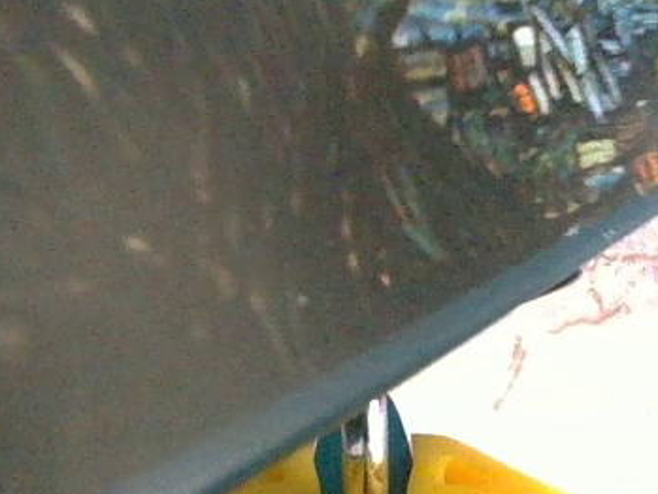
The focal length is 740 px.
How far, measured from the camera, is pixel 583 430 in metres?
0.190

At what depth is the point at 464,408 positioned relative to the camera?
16.1cm

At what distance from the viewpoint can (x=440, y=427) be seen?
0.507 feet

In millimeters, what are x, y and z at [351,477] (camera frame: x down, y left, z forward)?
(25, -2, 80)

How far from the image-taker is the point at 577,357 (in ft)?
0.649

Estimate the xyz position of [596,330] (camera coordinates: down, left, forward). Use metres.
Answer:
(0.024, -0.075, 0.208)

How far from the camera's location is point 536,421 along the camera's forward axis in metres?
0.178

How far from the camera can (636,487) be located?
0.659 feet

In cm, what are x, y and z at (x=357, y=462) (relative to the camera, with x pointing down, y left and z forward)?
(2.3, -0.3, 8.1)

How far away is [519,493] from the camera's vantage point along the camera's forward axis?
0.076 metres

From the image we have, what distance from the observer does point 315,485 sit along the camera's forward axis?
7.8cm

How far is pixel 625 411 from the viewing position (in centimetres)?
20.7
